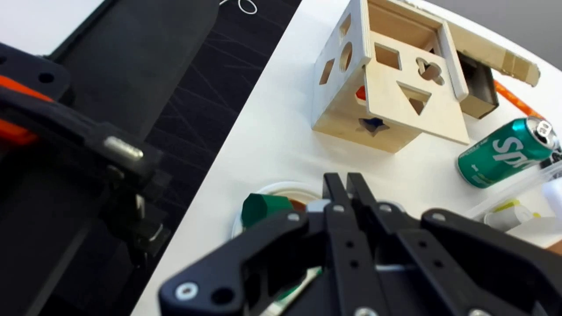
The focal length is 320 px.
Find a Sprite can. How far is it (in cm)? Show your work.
Pixel: (521, 143)
Opposite edges: (496, 130), (517, 172)
Apparent size = sqrt((517 - 496)^2 + (172 - 130)^2) = 47 px
True size ≈ 6.7 cm
Distance = focal length * true size / apparent size = 320 * 6.7 / 47 = 45.6 cm
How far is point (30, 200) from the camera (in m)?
0.17
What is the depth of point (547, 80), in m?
0.82
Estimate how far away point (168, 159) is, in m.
1.26
